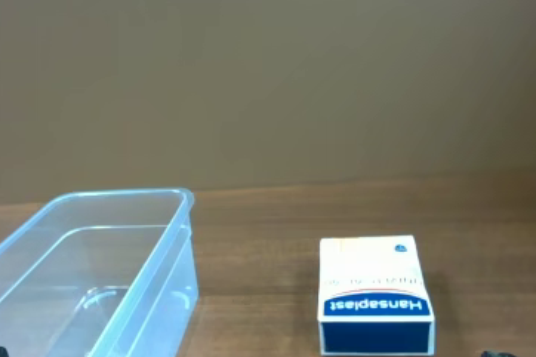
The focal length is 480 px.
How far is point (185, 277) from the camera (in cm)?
40.2
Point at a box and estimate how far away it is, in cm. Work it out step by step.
Location: (375, 308)
Edges: (319, 295), (427, 295)
Apparent span = 427 - 319 = 108 px
True span ≈ 7.6 cm
Distance from the camera = focal length · true span / apparent span = 480 · 7.6 / 108 = 33.8 cm
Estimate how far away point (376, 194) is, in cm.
58.2
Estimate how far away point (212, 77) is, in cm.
57.6
